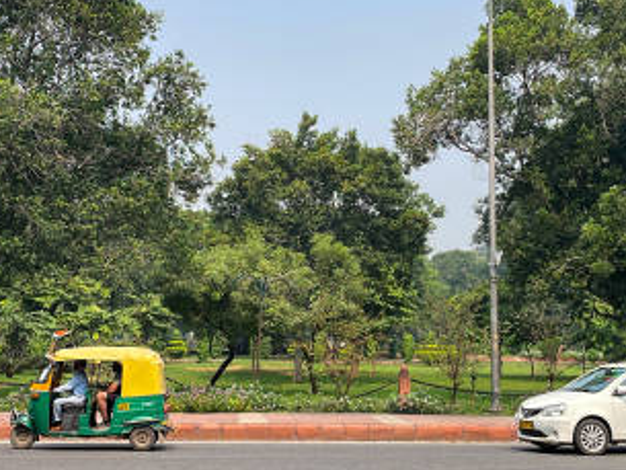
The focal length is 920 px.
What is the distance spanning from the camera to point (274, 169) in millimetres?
56508

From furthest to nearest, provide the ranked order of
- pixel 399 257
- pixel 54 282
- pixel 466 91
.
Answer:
pixel 399 257, pixel 466 91, pixel 54 282

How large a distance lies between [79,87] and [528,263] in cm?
1614

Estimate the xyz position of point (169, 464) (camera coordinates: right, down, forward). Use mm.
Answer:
(-1973, 3149, 12889)

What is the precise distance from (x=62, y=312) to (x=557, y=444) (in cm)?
2129

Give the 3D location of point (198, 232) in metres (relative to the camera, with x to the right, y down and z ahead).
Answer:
(-5.67, -0.12, 45.68)

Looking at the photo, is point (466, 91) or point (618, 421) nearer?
point (618, 421)

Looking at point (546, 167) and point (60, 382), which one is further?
point (546, 167)

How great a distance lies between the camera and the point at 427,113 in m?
33.1

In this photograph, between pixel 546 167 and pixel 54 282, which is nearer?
pixel 54 282

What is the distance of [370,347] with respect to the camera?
83.7 ft

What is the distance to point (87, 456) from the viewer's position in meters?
13.8

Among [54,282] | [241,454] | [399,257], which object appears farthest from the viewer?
[399,257]

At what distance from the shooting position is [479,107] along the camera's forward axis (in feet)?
105

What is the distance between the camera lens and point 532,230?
104 ft

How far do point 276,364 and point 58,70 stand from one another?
121ft

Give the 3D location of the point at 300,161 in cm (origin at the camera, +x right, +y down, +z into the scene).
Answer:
(-76, -455, 5666)

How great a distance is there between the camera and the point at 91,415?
14783mm

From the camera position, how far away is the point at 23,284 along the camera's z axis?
28065mm

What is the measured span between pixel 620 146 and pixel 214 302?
574 inches

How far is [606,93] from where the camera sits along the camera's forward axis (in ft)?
97.1

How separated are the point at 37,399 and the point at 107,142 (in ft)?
45.8

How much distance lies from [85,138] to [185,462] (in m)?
16.0
